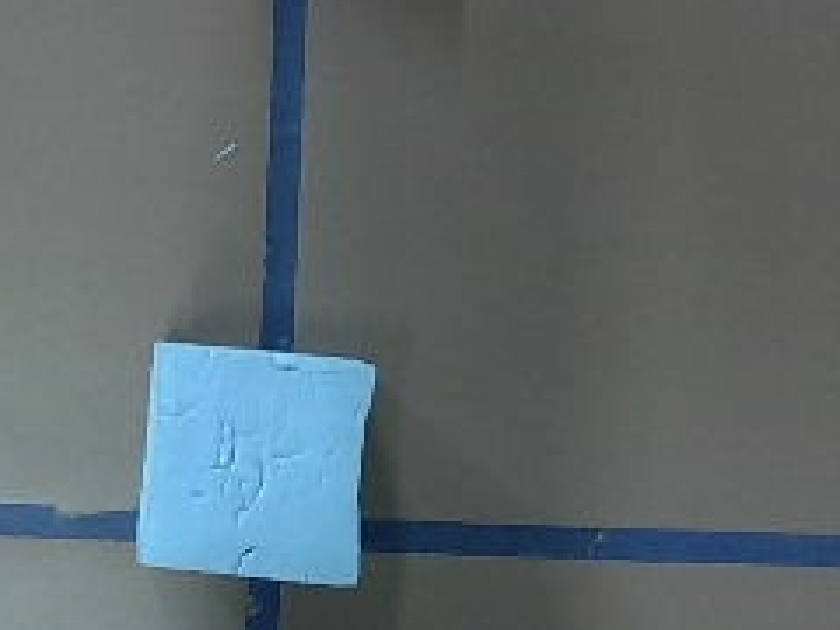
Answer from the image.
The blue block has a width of 5.5 centimetres.
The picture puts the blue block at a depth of 42.8 centimetres.
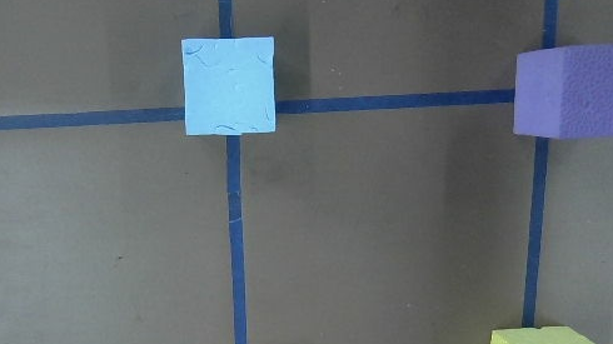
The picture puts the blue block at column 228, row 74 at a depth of 37.4 centimetres.
